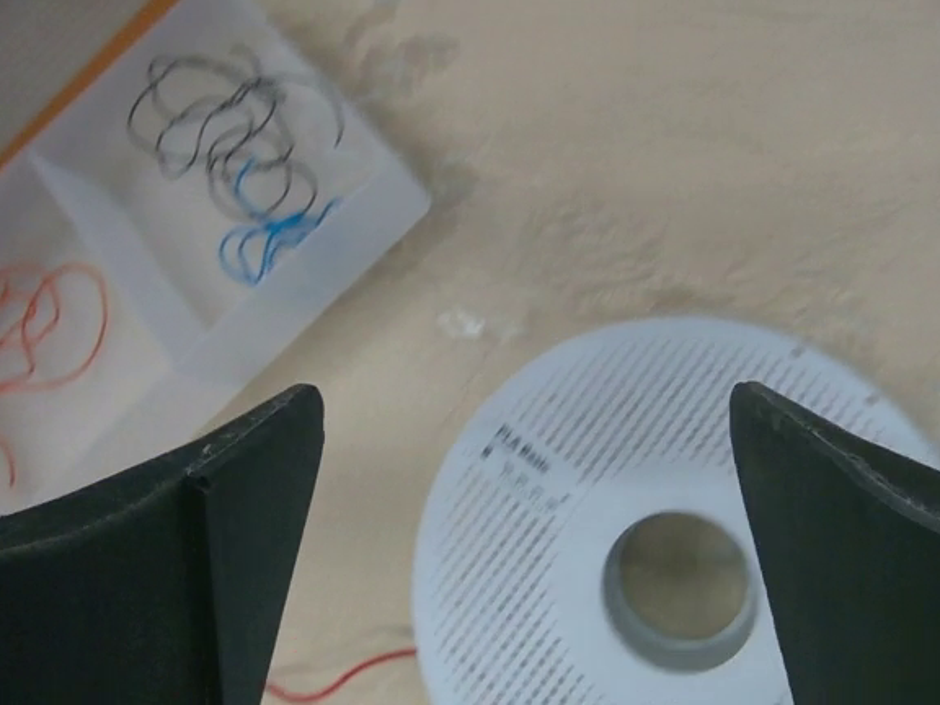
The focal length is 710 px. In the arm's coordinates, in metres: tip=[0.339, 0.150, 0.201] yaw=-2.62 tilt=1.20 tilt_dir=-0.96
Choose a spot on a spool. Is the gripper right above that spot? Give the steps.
Spool: pixel (588, 452)
Spot straight below the gripper: (608, 459)
Gap right in the image ≈ -0.008 m
Gap up in the image ≈ 0.002 m
Image right, in the arm's axes = (cos(yaw), sin(yaw)) = (cos(-2.62), sin(-2.62)) = (-0.867, -0.498)
Image up, in the arm's axes = (-sin(yaw), cos(yaw)) = (0.498, -0.867)
Move = gap right × image right + gap up × image up = -0.008 × (-0.867, -0.498) + 0.002 × (0.498, -0.867) = (0.008, 0.002) m
New position = tip + move = (0.339, 0.150) + (0.008, 0.002) = (0.347, 0.152) m
Distance to move = √(0.008² + 0.002²) = 0.008 m
Lined up (within 0.02 m)? 0.008 < 0.02, so yes
